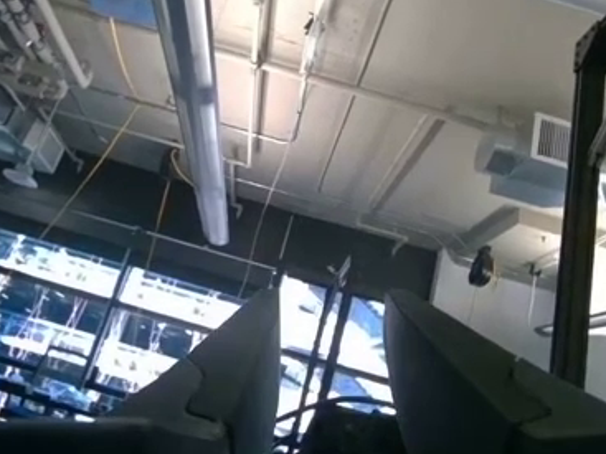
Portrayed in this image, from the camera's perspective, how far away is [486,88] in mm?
2499

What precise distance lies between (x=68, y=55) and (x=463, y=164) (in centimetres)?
219.5

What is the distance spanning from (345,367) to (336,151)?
1.46m

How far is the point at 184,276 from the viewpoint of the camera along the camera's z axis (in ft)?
12.43

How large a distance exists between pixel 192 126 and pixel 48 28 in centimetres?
87.2

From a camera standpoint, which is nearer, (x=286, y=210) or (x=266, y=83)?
(x=266, y=83)

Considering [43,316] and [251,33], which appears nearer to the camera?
[251,33]

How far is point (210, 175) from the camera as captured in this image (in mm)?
2925

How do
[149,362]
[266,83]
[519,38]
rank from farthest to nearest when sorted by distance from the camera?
[149,362], [266,83], [519,38]

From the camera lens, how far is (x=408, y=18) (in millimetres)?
2260

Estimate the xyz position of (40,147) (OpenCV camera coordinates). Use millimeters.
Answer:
(-1790, -540, 3583)

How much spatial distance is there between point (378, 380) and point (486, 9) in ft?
7.94

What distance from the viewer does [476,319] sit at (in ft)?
12.66

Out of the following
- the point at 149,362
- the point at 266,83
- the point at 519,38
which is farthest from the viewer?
the point at 149,362

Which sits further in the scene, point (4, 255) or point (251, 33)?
point (4, 255)

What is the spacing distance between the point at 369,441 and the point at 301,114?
2.58m

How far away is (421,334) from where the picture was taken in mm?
85

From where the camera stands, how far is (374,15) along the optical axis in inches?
89.75

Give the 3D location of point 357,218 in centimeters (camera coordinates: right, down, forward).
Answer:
(39.2, -6.1, 389.5)

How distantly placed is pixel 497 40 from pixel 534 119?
529 mm

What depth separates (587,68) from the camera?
0.80m

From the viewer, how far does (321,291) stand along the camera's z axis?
3781mm

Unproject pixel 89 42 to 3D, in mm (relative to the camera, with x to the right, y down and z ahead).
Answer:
(-1156, -1003, 2849)
